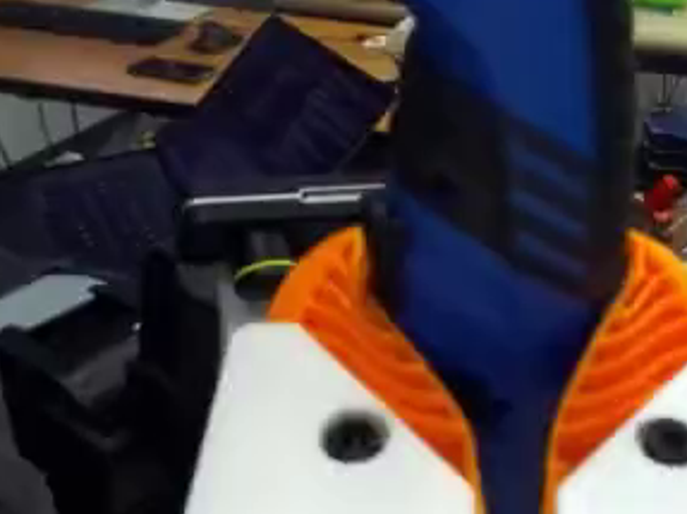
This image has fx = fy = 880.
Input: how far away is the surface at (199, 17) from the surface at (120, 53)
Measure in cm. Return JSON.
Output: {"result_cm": 27.7}
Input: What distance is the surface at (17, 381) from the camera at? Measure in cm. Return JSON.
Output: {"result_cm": 38.3}
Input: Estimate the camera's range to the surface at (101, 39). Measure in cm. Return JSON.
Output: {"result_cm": 187.9}
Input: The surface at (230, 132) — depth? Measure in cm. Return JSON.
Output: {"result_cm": 97.5}
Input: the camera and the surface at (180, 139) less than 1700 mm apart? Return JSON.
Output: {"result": true}
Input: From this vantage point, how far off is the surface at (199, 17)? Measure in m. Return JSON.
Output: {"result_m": 1.999}
